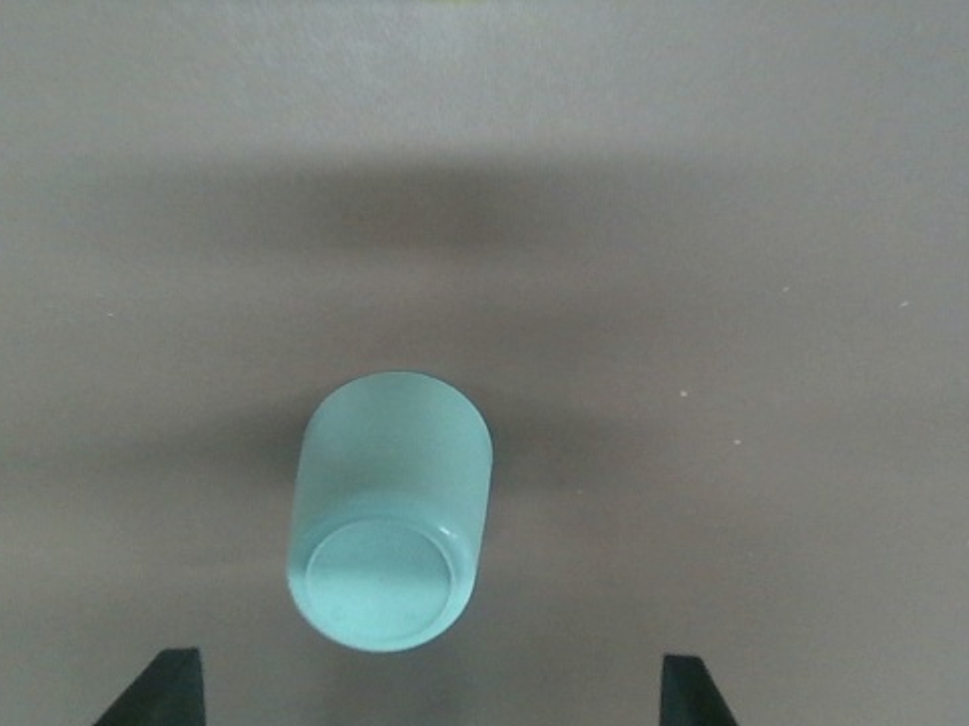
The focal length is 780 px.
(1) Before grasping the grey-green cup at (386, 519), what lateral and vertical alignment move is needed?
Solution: Adjust 19 mm left and 15 mm up.
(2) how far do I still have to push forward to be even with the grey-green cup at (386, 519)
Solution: 62 mm in the pointing direction.
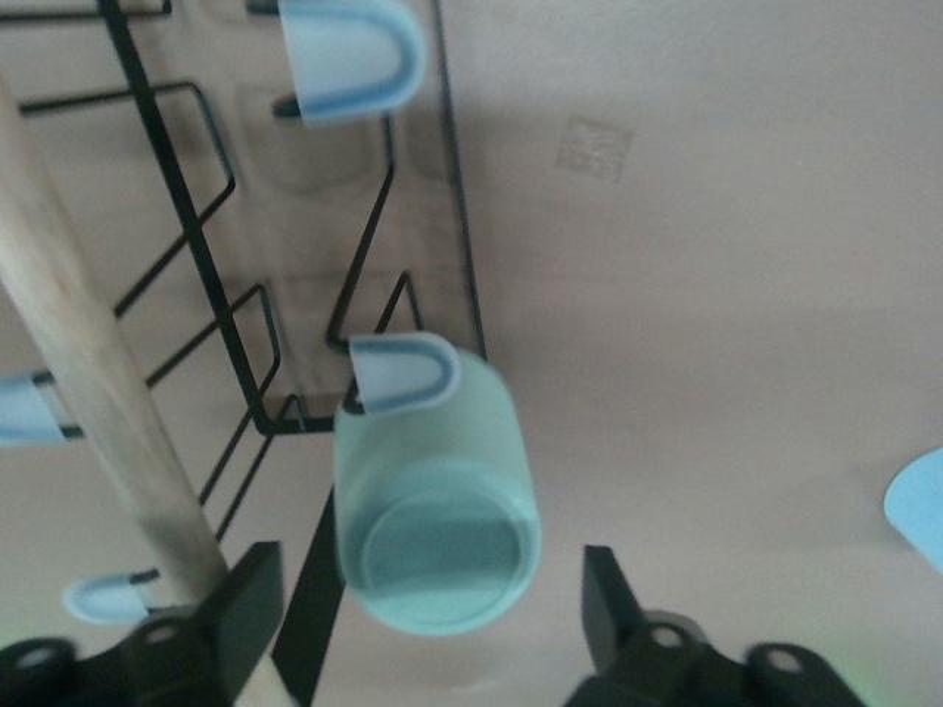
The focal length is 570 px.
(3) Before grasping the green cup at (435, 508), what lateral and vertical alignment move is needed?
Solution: Adjust 2 mm left and 10 mm up.
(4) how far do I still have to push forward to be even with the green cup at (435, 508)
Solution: 17 mm in the pointing direction.
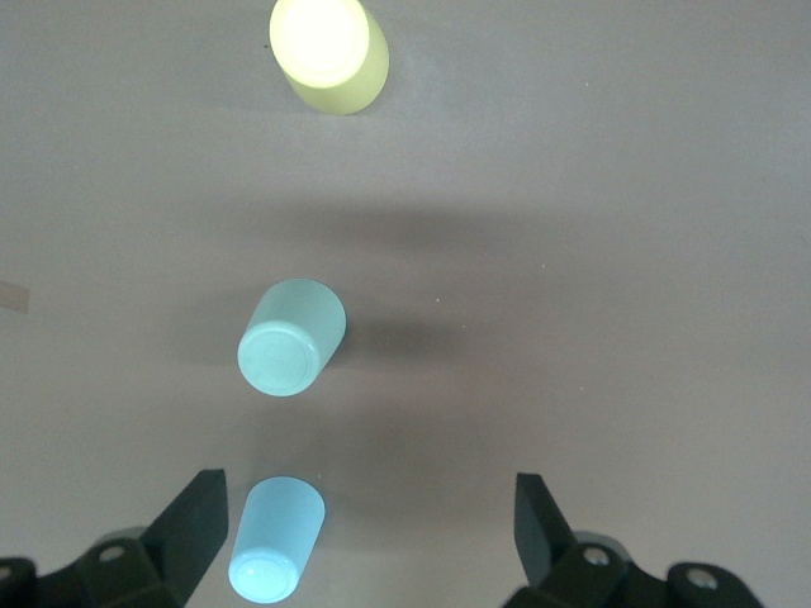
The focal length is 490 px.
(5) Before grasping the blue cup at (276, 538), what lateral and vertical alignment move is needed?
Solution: Adjust 95 mm left and 157 mm down.
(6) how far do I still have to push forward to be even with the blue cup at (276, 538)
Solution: 218 mm in the pointing direction.
